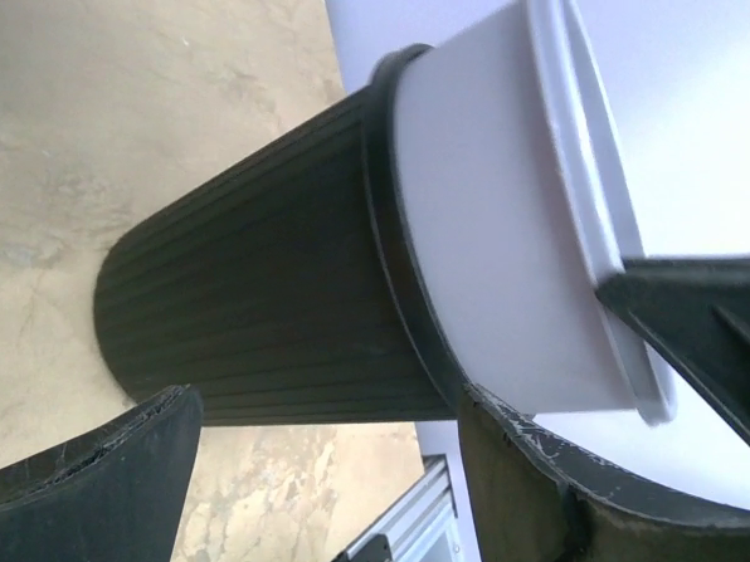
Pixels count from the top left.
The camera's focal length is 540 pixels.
Please say if the black bin located at (254, 302) is on the left or right of the tool.
A: left B: right
A
In the approach direction, what's the distance between the fingertips and the black bin located at (254, 302)?
A: 6.6 centimetres B: 11.8 centimetres
B
